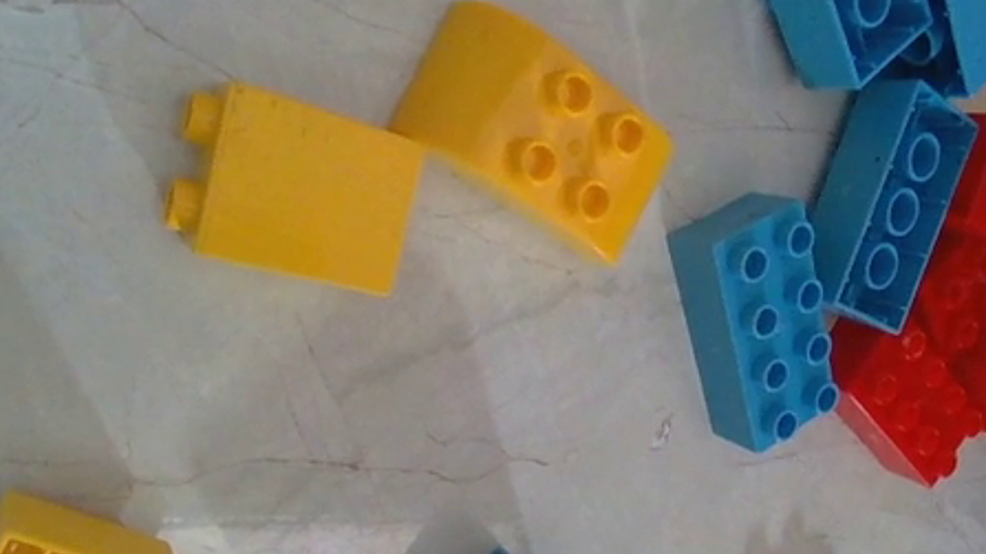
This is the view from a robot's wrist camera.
Operator: How much distance separates the camera from the yellow lego near (504, 100)? Measure in cm.
Robot: 17.5 cm
Operator: How long is the yellow lego near (504, 100), as best you can tell? Measure in cm.
Robot: 5.9 cm
Operator: Determine the physical width of the yellow lego near (504, 100). Measure in cm.
Robot: 3.2 cm
